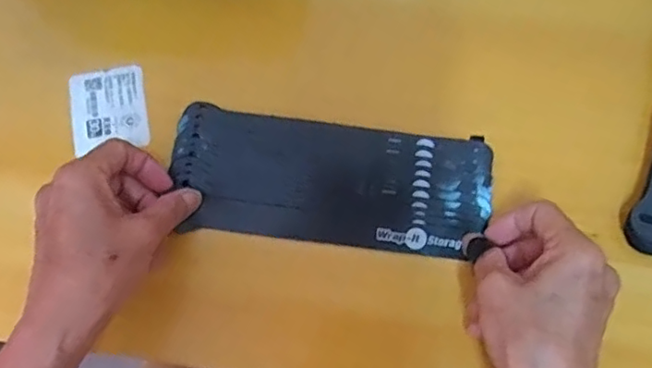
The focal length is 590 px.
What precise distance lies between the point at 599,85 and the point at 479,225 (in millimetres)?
138

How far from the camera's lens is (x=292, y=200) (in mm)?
377

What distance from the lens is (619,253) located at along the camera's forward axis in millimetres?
371

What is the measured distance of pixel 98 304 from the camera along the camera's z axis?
11.37 inches

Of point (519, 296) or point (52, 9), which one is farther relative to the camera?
point (52, 9)

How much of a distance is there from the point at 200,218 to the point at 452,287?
16.3 cm

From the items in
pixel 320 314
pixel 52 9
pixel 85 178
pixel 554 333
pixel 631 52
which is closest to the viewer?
pixel 554 333

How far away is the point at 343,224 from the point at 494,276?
0.336ft

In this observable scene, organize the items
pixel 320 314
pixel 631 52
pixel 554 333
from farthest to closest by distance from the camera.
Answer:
1. pixel 631 52
2. pixel 320 314
3. pixel 554 333

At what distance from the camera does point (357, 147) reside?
1.250ft

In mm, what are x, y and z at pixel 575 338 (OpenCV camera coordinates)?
(119, 74, 281)

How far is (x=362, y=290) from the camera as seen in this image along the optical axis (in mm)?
367

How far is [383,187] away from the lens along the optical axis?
1.225ft

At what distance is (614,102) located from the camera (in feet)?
1.310

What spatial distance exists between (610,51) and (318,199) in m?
0.232

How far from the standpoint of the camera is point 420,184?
373mm

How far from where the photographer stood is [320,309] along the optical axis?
1.194 ft

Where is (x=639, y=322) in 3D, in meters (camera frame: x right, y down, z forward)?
(0.192, 0.085, 0.362)

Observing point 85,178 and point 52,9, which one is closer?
point 85,178

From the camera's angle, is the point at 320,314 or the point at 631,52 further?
the point at 631,52

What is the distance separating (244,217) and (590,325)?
0.206m

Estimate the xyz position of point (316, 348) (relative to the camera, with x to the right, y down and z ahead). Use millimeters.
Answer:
(-6, 100, 361)

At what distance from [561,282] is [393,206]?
11.3cm
